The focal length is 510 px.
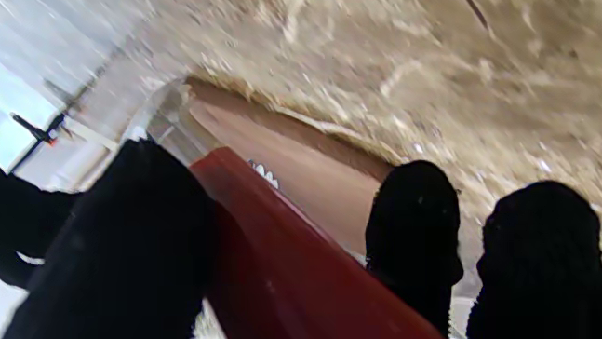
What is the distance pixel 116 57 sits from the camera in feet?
1.485

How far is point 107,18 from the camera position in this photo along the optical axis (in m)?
0.388

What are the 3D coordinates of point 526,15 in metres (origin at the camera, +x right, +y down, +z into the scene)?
(0.068, -0.046, 0.156)

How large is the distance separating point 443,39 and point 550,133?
2.16 inches

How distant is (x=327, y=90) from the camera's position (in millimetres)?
274

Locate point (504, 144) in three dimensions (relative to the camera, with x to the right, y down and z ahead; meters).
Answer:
(0.088, -0.010, 0.215)

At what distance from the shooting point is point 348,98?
10.49 inches

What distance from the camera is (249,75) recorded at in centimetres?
31.9

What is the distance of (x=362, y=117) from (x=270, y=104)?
0.083m

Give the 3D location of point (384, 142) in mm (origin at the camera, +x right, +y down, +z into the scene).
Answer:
(47, -14, 283)

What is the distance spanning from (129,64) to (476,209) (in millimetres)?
313

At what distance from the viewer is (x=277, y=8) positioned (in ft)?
0.788

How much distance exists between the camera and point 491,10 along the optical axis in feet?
0.534

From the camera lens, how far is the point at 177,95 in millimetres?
406

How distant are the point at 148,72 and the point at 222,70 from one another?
0.125 meters

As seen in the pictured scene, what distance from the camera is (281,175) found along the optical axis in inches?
15.74

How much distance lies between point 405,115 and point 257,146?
0.520 feet
